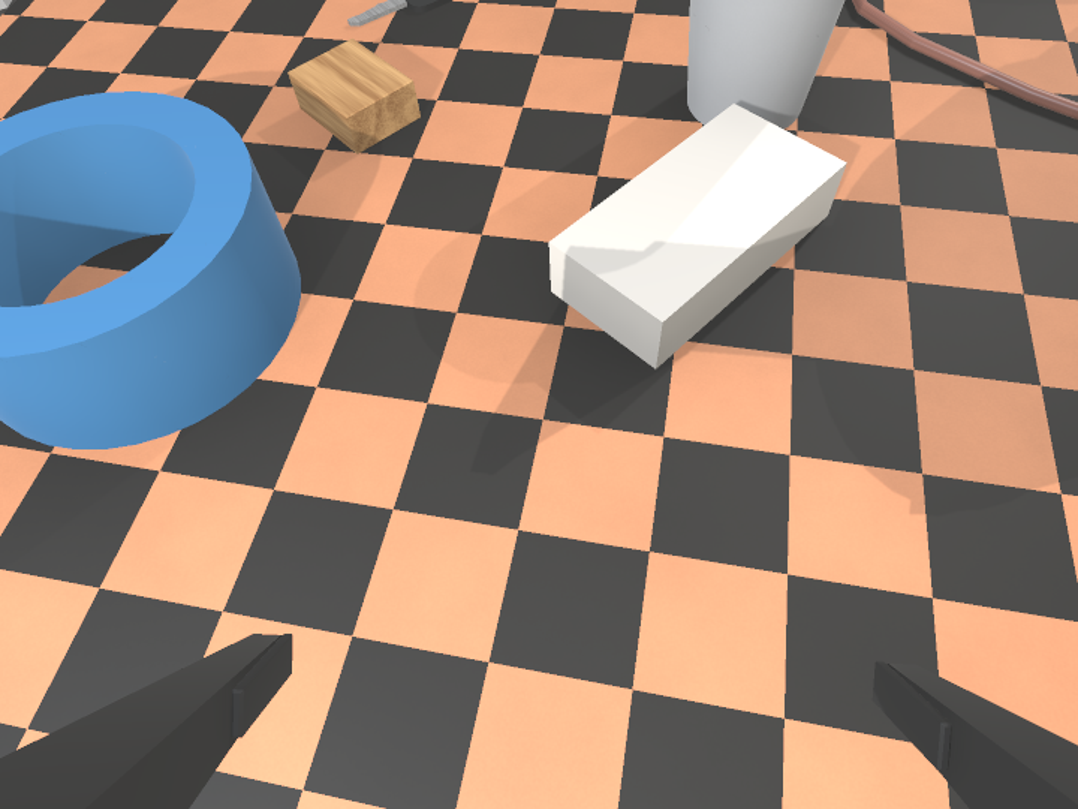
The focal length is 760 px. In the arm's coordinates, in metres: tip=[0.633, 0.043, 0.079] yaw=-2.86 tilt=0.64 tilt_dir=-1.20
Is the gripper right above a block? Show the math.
Block: at (692, 231)
Spot straight below the gripper: (581, 722)
Gap right in the image ~ 0.034 m
Gap up in the image ~ 0.142 m
Image right, in the arm's axes = (cos(yaw), sin(yaw)) = (cos(-2.86), sin(-2.86)) = (-0.961, -0.278)
Image up, in the arm's axes = (-sin(yaw), cos(yaw)) = (0.278, -0.961)
Move = gap right * image right + gap up * image up = 0.034 * (-0.961, -0.278) + 0.142 * (0.278, -0.961) = (0.007, -0.146) m
Target = tip + move = (0.633, 0.043) + (0.007, -0.146) = (0.640, -0.103) m
Length of the move = sqrt(0.007**2 + (-0.146)**2) = 0.146 m
Lined up (within 0.02 m)? 0.146 >= 0.02, so no
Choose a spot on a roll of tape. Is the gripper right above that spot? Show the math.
Roll of tape: at (156, 315)
Spot straight below the gripper: (581, 722)
Gap right in the image ~ -0.115 m
Gap up in the image ~ 0.089 m
Image right, in the arm's axes = (cos(yaw), sin(yaw)) = (cos(-2.86), sin(-2.86)) = (-0.961, -0.278)
Image up, in the arm's axes = (-sin(yaw), cos(yaw)) = (0.278, -0.961)
Move = gap right * image right + gap up * image up = -0.115 * (-0.961, -0.278) + 0.089 * (0.278, -0.961) = (0.135, -0.054) m
Target = tip + move = (0.633, 0.043) + (0.135, -0.054) = (0.768, -0.011) m
Length of the move = sqrt(0.135**2 + (-0.054)**2) = 0.145 m
Lined up (within 0.02 m)? 0.145 >= 0.02, so no
